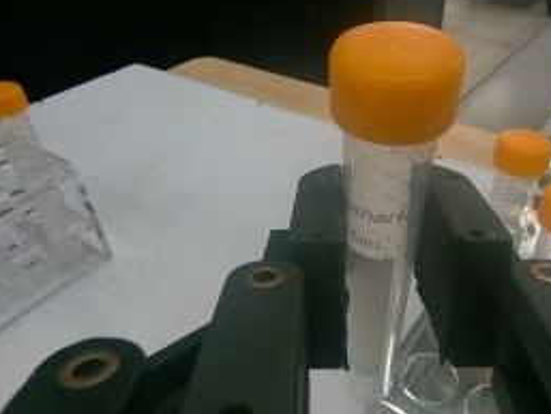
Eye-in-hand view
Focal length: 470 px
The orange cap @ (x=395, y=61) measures 1.8 cm across.
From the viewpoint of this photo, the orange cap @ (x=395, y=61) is 6.4 cm away.
